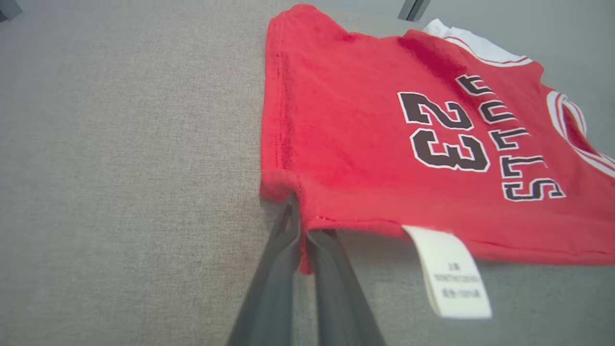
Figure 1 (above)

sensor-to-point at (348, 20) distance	13 inches
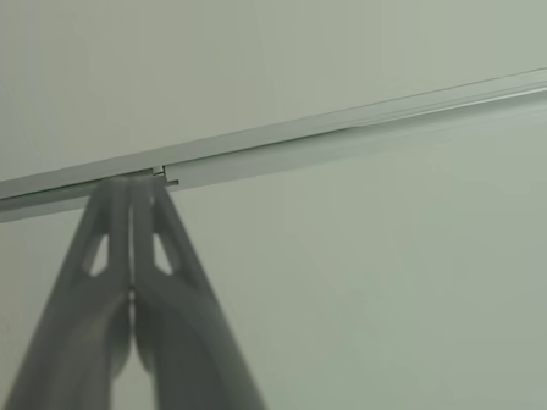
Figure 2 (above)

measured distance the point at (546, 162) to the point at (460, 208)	4 inches
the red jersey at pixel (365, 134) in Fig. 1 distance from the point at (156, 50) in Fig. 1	9 inches
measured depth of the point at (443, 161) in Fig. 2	27 inches
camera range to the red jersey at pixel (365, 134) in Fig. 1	9 inches
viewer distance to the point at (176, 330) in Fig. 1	5 inches
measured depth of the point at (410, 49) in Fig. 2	24 inches
